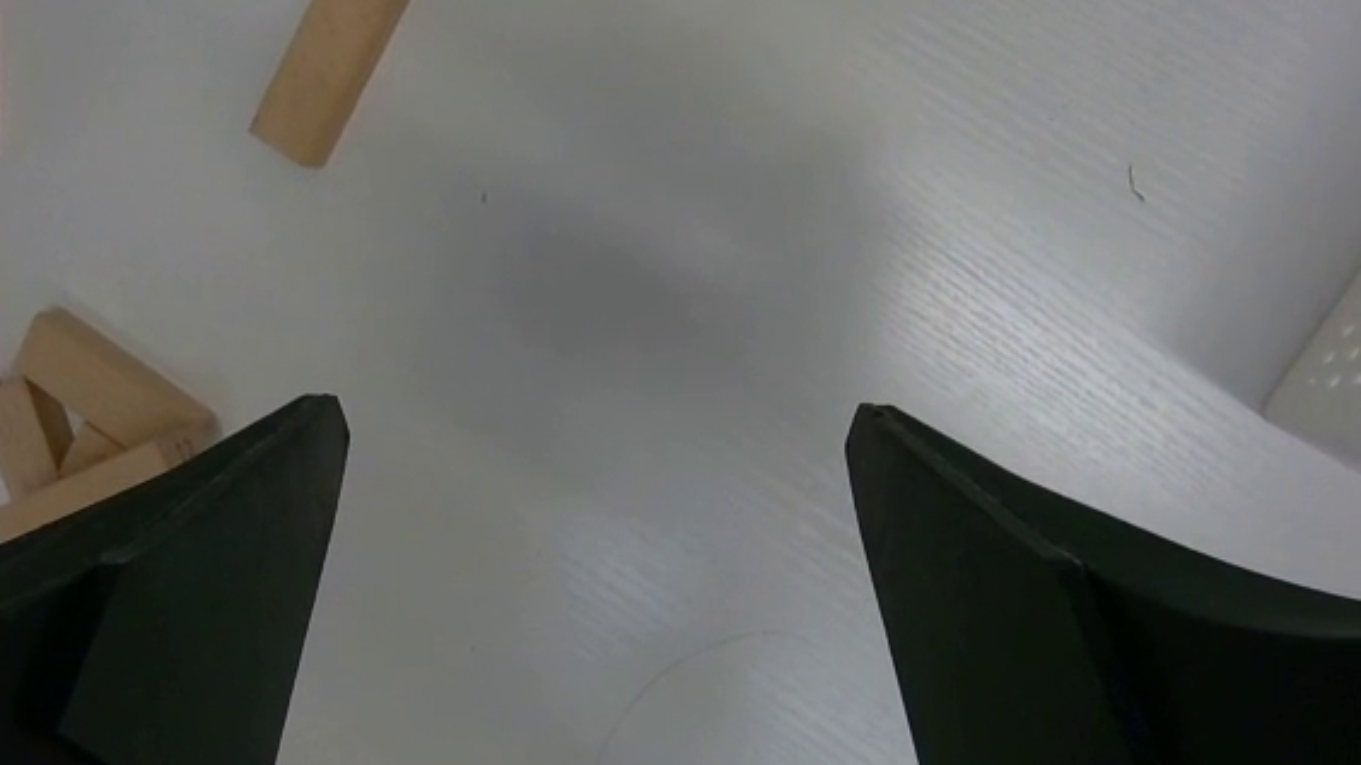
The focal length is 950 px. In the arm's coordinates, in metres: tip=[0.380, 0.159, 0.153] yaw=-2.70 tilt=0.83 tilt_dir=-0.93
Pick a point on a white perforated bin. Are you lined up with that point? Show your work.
White perforated bin: pixel (1316, 401)
Spot straight below the gripper: (698, 335)
Error right in the image ≈ 0.179 m
Error up in the image ≈ -0.016 m
Image right, in the arm's axes = (cos(yaw), sin(yaw)) = (cos(-2.70), sin(-2.70)) = (-0.904, -0.427)
Image up, in the arm's axes = (-sin(yaw), cos(yaw)) = (0.427, -0.904)
Move = error right × image right + error up × image up = 0.179 × (-0.904, -0.427) + (-0.016) × (0.427, -0.904) = (-0.169, -0.062) m
Goal = tip + move = (0.380, 0.159) + (-0.169, -0.062) = (0.211, 0.097) m
Length of the move = √((-0.169)² + (-0.062)²) = 0.180 m
Lined up (within 0.02 m)? 0.180 ≥ 0.02, so no
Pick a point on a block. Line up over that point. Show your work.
Block: pixel (360, 1)
Spot straight below the gripper: (698, 335)
Error right in the image ≈ -0.111 m
Error up in the image ≈ 0.110 m
Image right, in the arm's axes = (cos(yaw), sin(yaw)) = (cos(-2.70), sin(-2.70)) = (-0.904, -0.427)
Image up, in the arm's axes = (-sin(yaw), cos(yaw)) = (0.427, -0.904)
Move = error right × image right + error up × image up = -0.111 × (-0.904, -0.427) + 0.110 × (0.427, -0.904) = (0.147, -0.052) m
Goal = tip + move = (0.380, 0.159) + (0.147, -0.052) = (0.527, 0.107) m
Length of the move = √(0.147² + (-0.052)²) = 0.156 m
Already lined up (within 0.02 m)? 0.156 ≥ 0.02, so no
